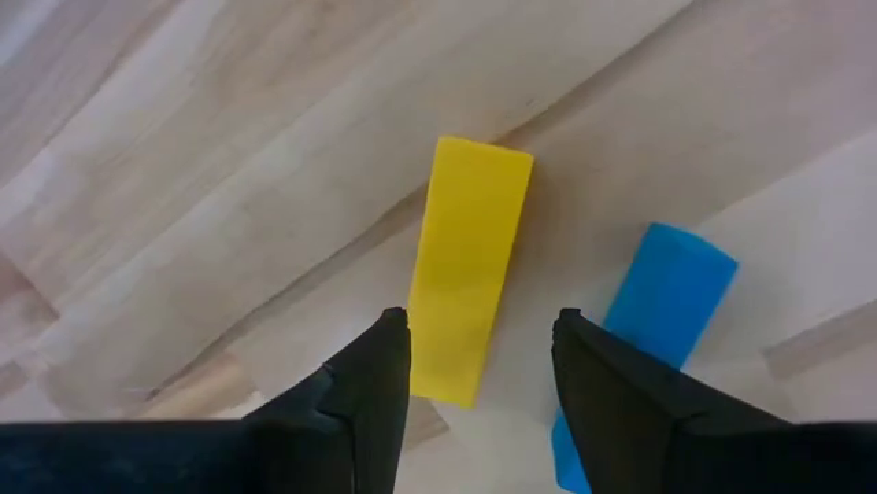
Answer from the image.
Suppose something hits the blue block near [680, 275] on the side next to the yellow block near [480, 179]. Does the blue block near [680, 275] move left or right in the image?
Answer: right
If this photo were rotated 90 degrees clockwise, would the blue block near [680, 275] end up below or above the yellow block near [480, 179]?
Answer: below
